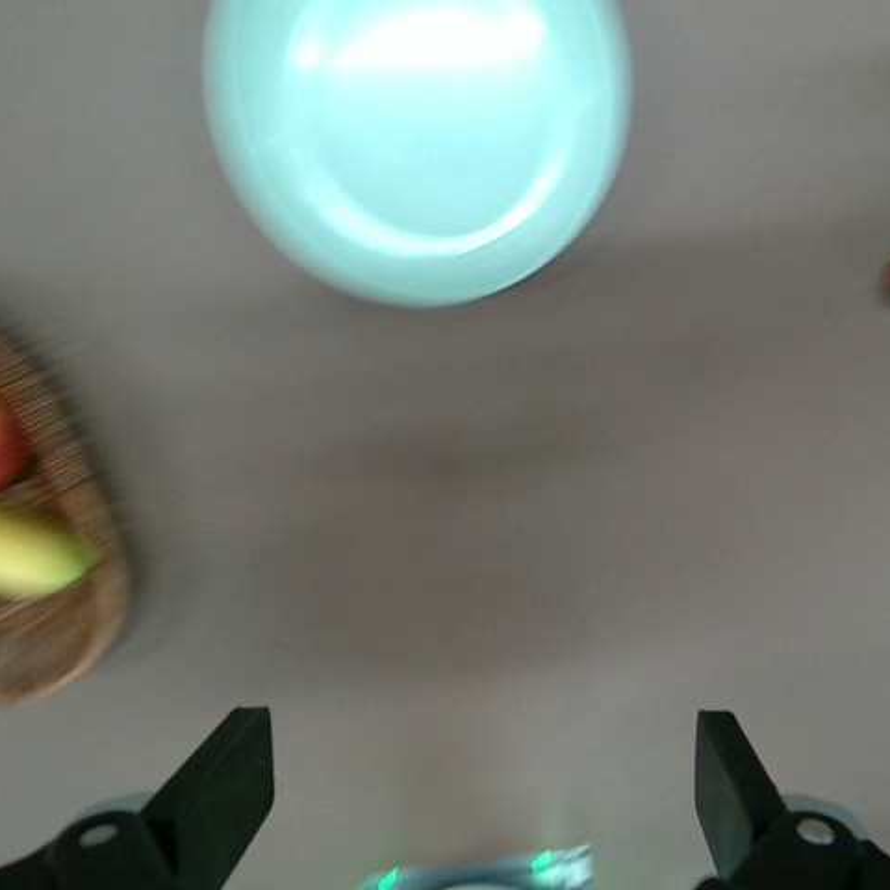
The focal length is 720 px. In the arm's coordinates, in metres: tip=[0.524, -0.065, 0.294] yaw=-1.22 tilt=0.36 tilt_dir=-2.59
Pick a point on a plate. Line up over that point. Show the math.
Plate: pixel (416, 141)
Where the gripper would land: (476, 348)
Error right in the image ≈ -0.026 m
Error up in the image ≈ 0.114 m
Image right, in the arm's axes = (cos(yaw), sin(yaw)) = (cos(-1.22), sin(-1.22)) = (0.344, -0.939)
Image up, in the arm's axes = (-sin(yaw), cos(yaw)) = (0.939, 0.344)
Move = error right × image right + error up × image up = -0.026 × (0.344, -0.939) + 0.114 × (0.939, 0.344) = (0.098, 0.064) m
Target = tip + move = (0.524, -0.065) + (0.098, 0.064) = (0.622, -0.001) m
Length of the move = √(0.098² + 0.064²) = 0.117 m
Lined up before the move (within 0.02 m)? 0.117 ≥ 0.02, so no
